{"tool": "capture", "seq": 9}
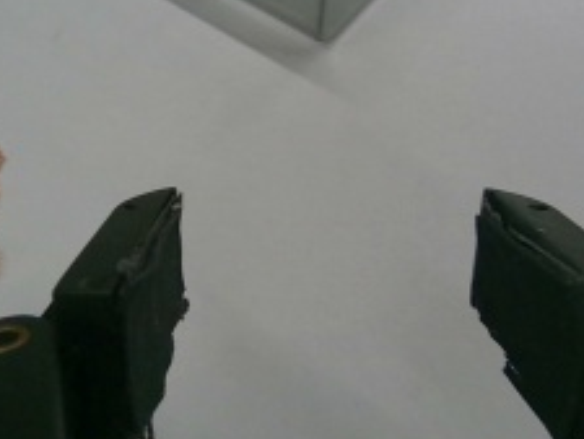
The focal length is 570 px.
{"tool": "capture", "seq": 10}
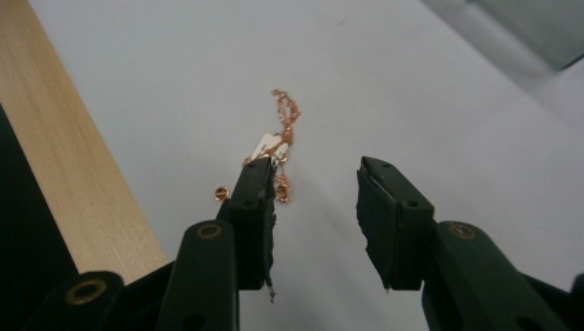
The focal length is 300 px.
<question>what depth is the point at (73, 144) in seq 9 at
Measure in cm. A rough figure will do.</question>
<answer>roughly 22 centimetres</answer>
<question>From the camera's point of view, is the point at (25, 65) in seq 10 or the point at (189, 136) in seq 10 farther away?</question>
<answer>the point at (25, 65) in seq 10</answer>
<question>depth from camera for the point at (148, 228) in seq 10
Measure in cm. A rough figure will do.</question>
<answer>roughly 17 centimetres</answer>
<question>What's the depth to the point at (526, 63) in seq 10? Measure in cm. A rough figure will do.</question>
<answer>roughly 16 centimetres</answer>
